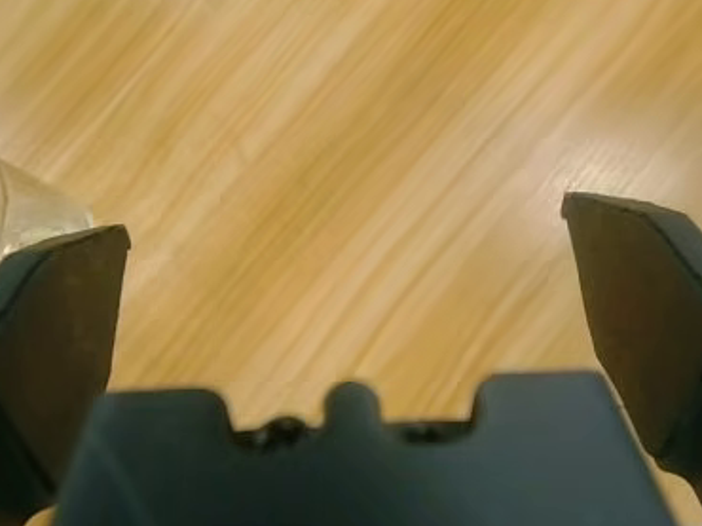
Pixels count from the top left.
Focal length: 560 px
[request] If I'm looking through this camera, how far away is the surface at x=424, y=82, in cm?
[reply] 32
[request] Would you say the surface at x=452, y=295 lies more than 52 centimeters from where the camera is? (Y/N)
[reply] N
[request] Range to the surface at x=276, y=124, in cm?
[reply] 32
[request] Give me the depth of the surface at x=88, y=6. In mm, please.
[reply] 351
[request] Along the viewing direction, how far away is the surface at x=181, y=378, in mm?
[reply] 309
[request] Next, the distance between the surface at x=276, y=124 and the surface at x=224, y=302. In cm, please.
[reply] 11
